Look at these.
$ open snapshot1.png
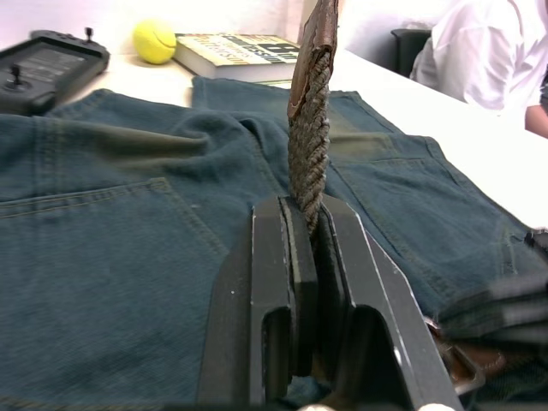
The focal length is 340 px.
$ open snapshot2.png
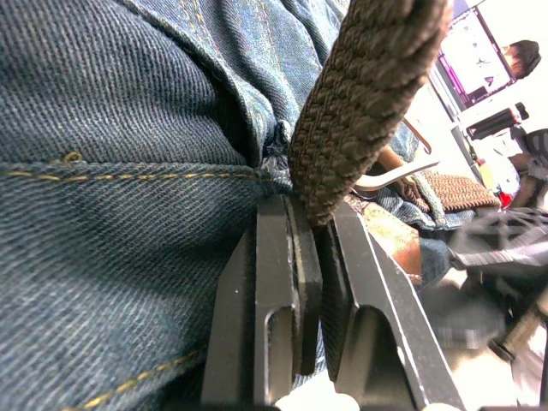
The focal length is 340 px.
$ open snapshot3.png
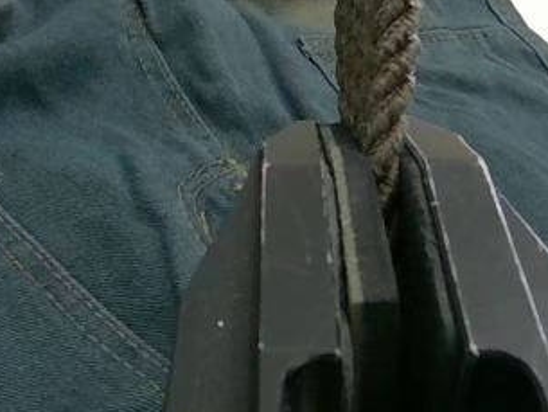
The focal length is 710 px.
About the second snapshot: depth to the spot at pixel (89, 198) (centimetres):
7.0
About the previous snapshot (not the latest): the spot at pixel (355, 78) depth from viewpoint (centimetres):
6.3
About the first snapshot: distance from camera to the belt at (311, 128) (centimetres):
8.3
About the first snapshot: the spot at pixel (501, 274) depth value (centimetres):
27.3
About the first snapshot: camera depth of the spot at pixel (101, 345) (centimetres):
17.3
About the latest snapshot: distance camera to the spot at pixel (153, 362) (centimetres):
20.3
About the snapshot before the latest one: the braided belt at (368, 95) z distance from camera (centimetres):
5.9
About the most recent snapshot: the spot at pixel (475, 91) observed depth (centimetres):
36.1
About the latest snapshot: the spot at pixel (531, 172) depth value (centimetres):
32.0
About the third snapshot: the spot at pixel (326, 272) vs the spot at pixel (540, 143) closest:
spot at pixel (326, 272)
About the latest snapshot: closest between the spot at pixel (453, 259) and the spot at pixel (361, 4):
spot at pixel (453, 259)
